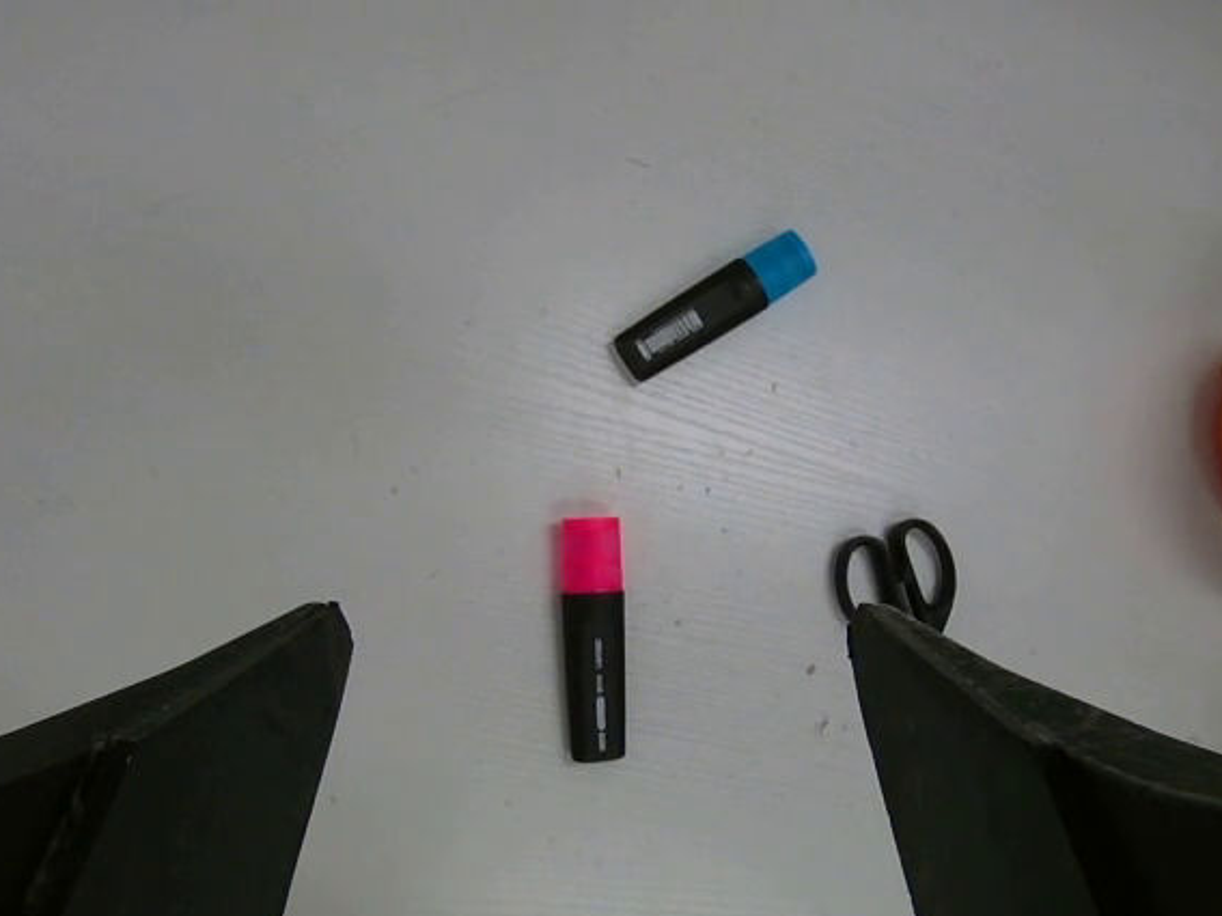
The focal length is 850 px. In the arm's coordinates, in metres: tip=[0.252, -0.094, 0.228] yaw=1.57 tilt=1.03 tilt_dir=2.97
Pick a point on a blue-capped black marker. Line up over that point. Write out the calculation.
Blue-capped black marker: pixel (742, 289)
Going straight down, the gripper lands at: (476, 626)
Offset right in the image ~ 0.115 m
Offset up in the image ~ 0.153 m
Image right, in the arm's axes = (cos(yaw), sin(yaw)) = (cos(1.57), sin(1.57)) = (0.001, 1.000)
Image up, in the arm's axes = (-sin(yaw), cos(yaw)) = (-1.000, 0.001)
Move = offset right * image right + offset up * image up = 0.115 * (0.001, 1.000) + 0.153 * (-1.000, 0.001) = (-0.153, 0.115) m
New position = tip + move = (0.252, -0.094) + (-0.153, 0.115) = (0.099, 0.021) m
Distance to move = sqrt((-0.153)**2 + 0.115**2) = 0.191 m
Lined up already (within 0.02 m)? 0.191 >= 0.02, so no
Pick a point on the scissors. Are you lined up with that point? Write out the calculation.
Scissors: pixel (891, 561)
Going straight down, the gripper lands at: (476, 626)
Offset right in the image ~ 0.197 m
Offset up in the image ~ 0.031 m
Image right, in the arm's axes = (cos(yaw), sin(yaw)) = (cos(1.57), sin(1.57)) = (0.001, 1.000)
Image up, in the arm's axes = (-sin(yaw), cos(yaw)) = (-1.000, 0.001)
Move = offset right * image right + offset up * image up = 0.197 * (0.001, 1.000) + 0.031 * (-1.000, 0.001) = (-0.031, 0.197) m
New position = tip + move = (0.252, -0.094) + (-0.031, 0.197) = (0.221, 0.103) m
Distance to move = sqrt((-0.031)**2 + 0.197**2) = 0.199 m
Lined up (within 0.02 m)? 0.199 >= 0.02, so no
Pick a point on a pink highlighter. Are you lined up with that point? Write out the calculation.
Pink highlighter: pixel (593, 572)
Going straight down, the gripper lands at: (476, 626)
Offset right in the image ~ 0.047 m
Offset up in the image ~ 0.023 m
Image right, in the arm's axes = (cos(yaw), sin(yaw)) = (cos(1.57), sin(1.57)) = (0.001, 1.000)
Image up, in the arm's axes = (-sin(yaw), cos(yaw)) = (-1.000, 0.001)
Move = offset right * image right + offset up * image up = 0.047 * (0.001, 1.000) + 0.023 * (-1.000, 0.001) = (-0.023, 0.047) m
New position = tip + move = (0.252, -0.094) + (-0.023, 0.047) = (0.229, -0.047) m
Distance to move = sqrt((-0.023)**2 + 0.047**2) = 0.052 m
Lined up (within 0.02 m)? 0.052 >= 0.02, so no
